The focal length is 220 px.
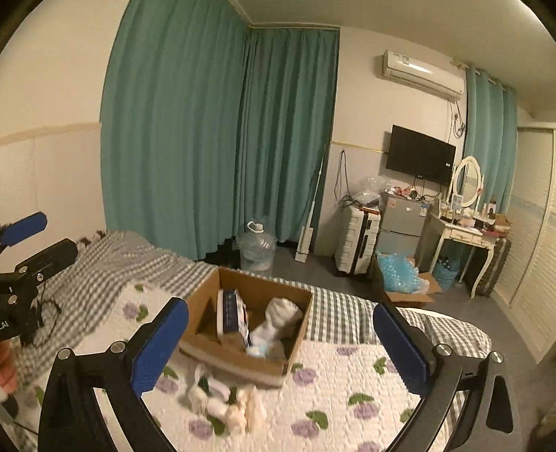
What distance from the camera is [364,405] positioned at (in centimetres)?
29.0

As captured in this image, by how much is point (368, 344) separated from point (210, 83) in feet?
6.084

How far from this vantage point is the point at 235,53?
1.629m

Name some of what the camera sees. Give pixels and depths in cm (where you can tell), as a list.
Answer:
- dark-printed pack [229, 312]: 40.2 cm
- cardboard box [296, 341]
- pale blue packet [256, 350]: 38.7 cm

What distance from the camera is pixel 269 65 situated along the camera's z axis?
1895 millimetres

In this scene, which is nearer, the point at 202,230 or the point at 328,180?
the point at 202,230

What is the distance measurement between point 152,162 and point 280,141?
136.8cm

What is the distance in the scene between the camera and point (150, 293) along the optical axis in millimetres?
476

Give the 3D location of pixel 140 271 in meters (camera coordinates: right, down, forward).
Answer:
(-0.398, 0.129, 0.552)

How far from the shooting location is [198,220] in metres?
1.747

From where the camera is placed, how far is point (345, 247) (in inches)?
72.69

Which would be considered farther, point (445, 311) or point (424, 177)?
point (424, 177)

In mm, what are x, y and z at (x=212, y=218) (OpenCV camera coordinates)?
(-592, -68, 1959)

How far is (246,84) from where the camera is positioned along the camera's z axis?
1952 millimetres

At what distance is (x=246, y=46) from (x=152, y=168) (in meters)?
1.714

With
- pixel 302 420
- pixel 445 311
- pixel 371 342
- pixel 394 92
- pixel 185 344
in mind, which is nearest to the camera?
pixel 302 420

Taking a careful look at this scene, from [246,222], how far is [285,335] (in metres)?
2.087

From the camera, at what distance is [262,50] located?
1.833 metres
